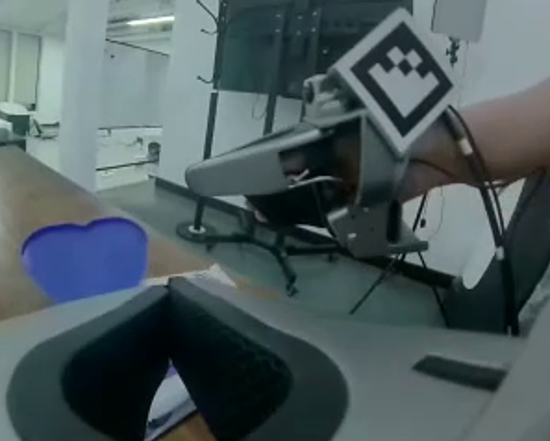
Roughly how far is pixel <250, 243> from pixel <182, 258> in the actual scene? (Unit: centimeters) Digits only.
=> 151.4
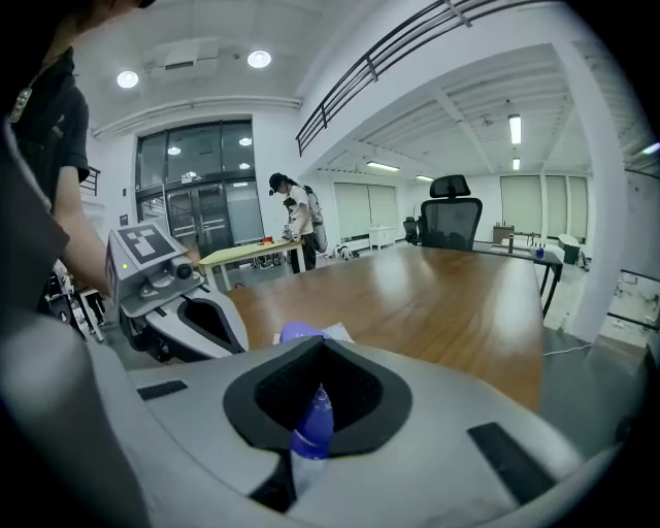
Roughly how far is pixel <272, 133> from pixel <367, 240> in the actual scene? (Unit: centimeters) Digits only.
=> 487.4
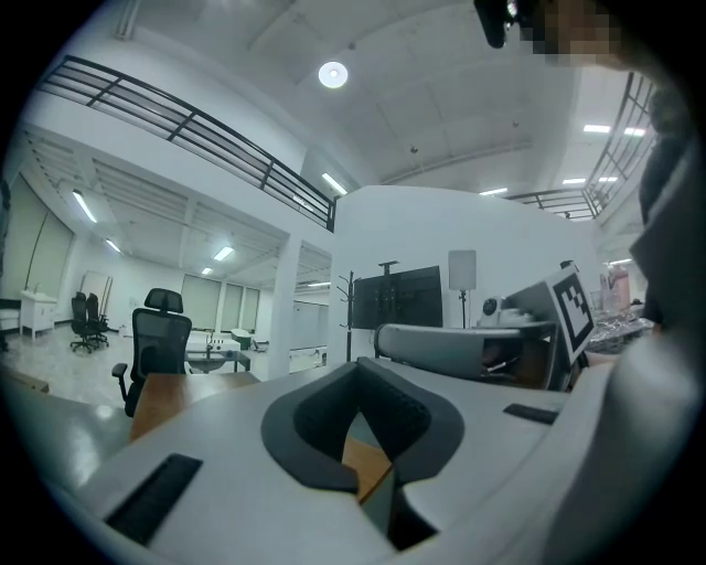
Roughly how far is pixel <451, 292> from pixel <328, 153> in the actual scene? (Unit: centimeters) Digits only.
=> 402.8
